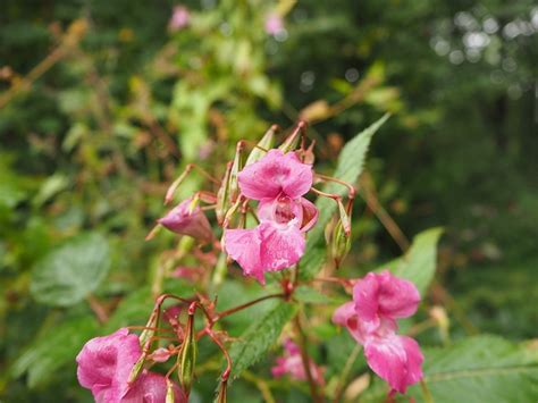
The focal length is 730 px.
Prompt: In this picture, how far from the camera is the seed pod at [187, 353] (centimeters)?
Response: Approx. 18.5 cm

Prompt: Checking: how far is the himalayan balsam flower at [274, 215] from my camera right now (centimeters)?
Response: Approx. 19.8 cm

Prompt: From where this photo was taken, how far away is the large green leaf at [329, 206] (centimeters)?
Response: Approx. 23.4 cm

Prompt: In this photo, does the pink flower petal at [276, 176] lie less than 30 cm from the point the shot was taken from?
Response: Yes

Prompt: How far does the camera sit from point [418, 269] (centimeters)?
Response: Approx. 28.2 cm

